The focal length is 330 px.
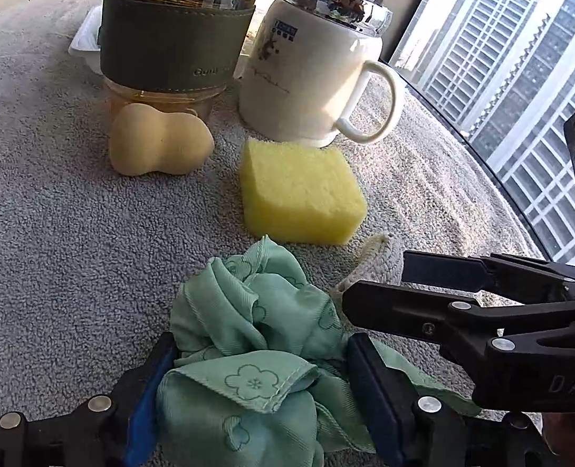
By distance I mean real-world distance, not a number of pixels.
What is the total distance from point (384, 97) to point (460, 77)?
3.745 feet

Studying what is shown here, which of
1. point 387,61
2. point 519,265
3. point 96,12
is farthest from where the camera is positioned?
point 387,61

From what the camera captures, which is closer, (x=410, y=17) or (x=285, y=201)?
(x=285, y=201)

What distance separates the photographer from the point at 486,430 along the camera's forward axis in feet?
0.203

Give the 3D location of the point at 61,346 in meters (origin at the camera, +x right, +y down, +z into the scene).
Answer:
(-0.087, 0.043, 0.098)

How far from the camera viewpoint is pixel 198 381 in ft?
0.251

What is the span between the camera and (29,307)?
0.329 ft

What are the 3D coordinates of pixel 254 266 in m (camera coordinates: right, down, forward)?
(-0.012, 0.012, 0.115)

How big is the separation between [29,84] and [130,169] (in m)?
0.171

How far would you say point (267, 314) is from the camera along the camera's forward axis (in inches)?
3.84

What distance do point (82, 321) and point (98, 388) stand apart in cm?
2.9

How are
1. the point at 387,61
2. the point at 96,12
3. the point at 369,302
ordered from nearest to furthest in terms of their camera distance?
the point at 369,302 < the point at 96,12 < the point at 387,61

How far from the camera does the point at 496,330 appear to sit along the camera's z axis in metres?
0.082

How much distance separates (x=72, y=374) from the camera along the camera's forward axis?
0.093 meters

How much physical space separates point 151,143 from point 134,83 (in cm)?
3.9

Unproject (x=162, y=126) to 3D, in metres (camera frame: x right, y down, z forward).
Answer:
(-0.062, -0.055, 0.150)

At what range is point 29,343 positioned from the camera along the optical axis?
0.092 m

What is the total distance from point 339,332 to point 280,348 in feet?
0.077

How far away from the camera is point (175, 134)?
154mm

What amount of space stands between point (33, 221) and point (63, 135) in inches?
2.88

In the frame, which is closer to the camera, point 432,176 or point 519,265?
point 519,265

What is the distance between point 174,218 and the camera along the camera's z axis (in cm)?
15.6

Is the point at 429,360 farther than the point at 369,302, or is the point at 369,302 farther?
the point at 429,360
